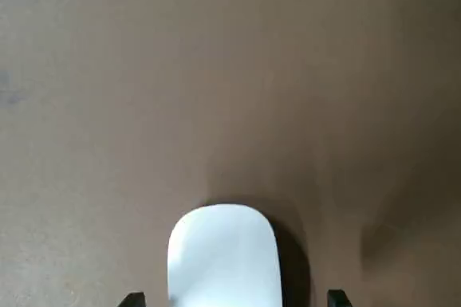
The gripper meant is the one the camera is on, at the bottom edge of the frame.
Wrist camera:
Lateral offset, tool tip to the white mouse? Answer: 0.7 cm left
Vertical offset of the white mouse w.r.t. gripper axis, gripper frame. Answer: 1.5 cm up
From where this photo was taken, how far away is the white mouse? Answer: around 15.2 cm
